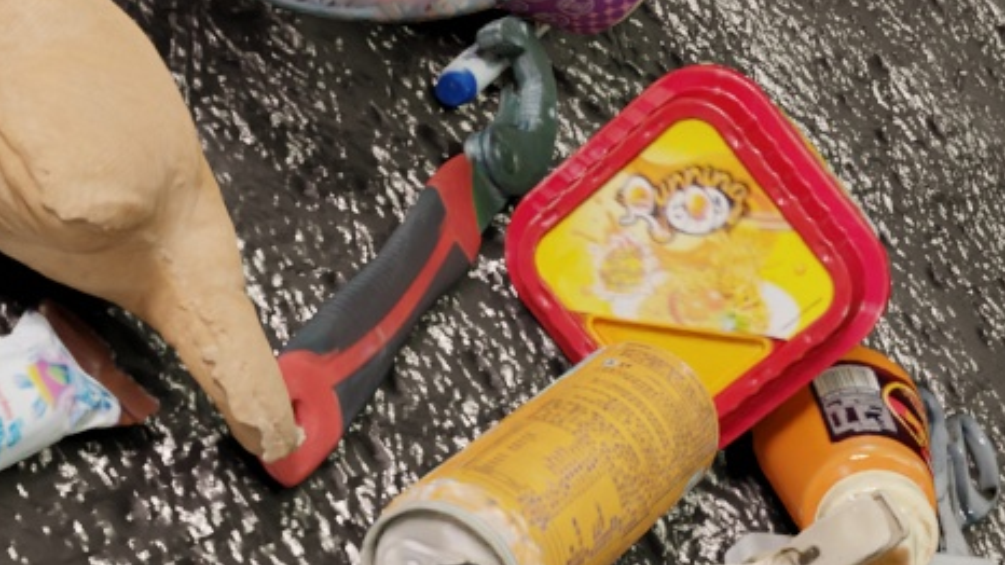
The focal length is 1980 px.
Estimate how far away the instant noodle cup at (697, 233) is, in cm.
73.8
